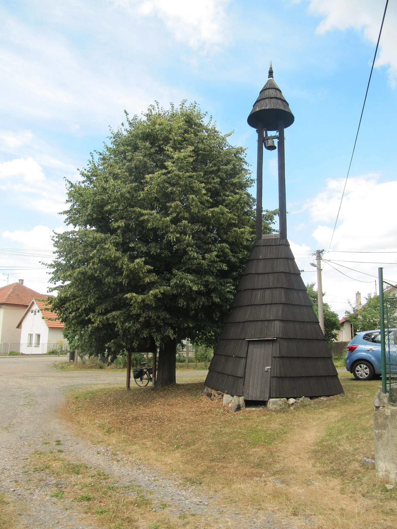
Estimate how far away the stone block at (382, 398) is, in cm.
548.4
